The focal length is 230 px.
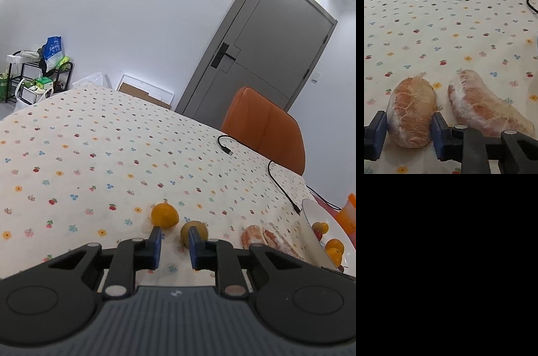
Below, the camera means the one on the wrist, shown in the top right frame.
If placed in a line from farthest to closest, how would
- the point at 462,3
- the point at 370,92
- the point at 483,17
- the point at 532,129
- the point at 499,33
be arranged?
the point at 462,3 > the point at 483,17 > the point at 499,33 > the point at 370,92 > the point at 532,129

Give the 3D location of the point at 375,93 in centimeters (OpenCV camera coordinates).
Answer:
(-7.1, 0.7, 20.9)

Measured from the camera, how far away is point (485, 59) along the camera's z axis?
9.51 inches

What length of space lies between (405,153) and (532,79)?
0.137m

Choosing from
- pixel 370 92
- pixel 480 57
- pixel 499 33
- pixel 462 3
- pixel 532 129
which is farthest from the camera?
pixel 462 3

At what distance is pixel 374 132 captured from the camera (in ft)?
0.331

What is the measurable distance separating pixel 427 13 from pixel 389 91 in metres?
0.166

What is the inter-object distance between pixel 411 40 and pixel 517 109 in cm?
15.6

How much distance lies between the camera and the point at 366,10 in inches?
14.17

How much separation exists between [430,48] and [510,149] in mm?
198

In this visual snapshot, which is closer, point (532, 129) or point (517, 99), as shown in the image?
point (532, 129)

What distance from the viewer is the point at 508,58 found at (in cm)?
24.2

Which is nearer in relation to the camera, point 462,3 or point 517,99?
point 517,99

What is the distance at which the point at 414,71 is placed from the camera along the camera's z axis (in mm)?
233

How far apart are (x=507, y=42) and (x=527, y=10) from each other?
4.18 inches

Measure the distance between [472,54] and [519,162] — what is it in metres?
0.185

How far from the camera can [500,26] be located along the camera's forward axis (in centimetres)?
29.3

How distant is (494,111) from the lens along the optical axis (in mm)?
168

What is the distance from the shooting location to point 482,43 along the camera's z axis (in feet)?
0.862

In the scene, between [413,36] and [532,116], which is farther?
[413,36]

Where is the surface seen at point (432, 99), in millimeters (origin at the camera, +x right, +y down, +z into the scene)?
(-12, 8, 146)

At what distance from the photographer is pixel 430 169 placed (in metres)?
0.151

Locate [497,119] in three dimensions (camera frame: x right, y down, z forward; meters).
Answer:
(0.033, 0.023, 0.161)
